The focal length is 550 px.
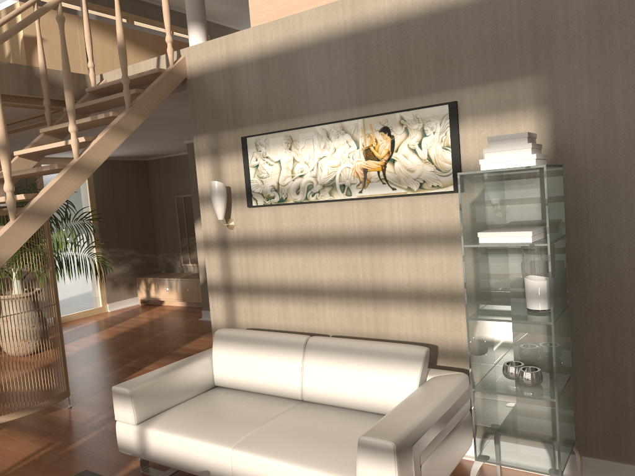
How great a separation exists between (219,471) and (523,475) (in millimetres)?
1577

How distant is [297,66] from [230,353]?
186 cm

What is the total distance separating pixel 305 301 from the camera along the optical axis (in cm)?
367

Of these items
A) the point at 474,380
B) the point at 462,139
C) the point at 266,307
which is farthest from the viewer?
the point at 266,307

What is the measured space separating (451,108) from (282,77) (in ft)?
3.87

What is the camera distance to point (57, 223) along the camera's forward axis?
20.7 feet

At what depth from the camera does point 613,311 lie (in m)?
2.65

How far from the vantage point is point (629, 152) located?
2546 mm

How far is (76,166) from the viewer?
3.28 metres

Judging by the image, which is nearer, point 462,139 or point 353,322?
point 462,139

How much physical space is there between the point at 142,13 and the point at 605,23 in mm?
8516

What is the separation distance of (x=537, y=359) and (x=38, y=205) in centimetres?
276

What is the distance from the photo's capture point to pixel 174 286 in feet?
27.8

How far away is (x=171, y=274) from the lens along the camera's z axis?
8929 millimetres

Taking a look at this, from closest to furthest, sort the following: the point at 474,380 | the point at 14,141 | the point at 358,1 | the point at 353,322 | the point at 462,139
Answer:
the point at 474,380
the point at 462,139
the point at 358,1
the point at 353,322
the point at 14,141

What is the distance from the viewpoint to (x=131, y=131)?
11.9 feet

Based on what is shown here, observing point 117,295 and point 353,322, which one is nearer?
point 353,322

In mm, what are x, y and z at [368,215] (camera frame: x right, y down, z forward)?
(310, -134, 3335)

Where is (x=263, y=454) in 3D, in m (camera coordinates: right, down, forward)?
(-0.25, 1.00, 2.54)

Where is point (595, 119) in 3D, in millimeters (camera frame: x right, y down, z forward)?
(1318, -563, 2607)

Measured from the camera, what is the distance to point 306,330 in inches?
145

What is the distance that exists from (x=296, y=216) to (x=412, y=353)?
1274 mm
